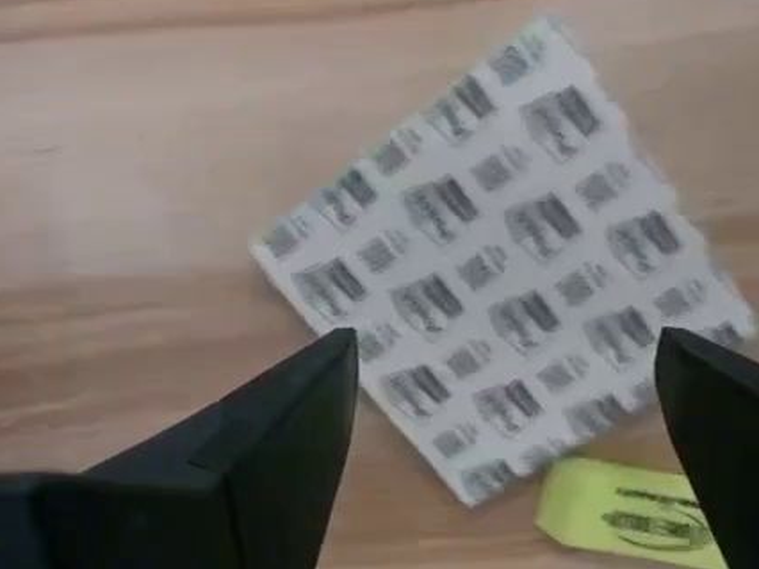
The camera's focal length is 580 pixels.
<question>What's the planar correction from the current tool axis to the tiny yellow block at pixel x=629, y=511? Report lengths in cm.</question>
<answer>right 3.1 centimetres and down 5.1 centimetres</answer>
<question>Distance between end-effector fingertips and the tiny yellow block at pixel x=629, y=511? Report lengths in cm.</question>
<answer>about 6.1 centimetres</answer>
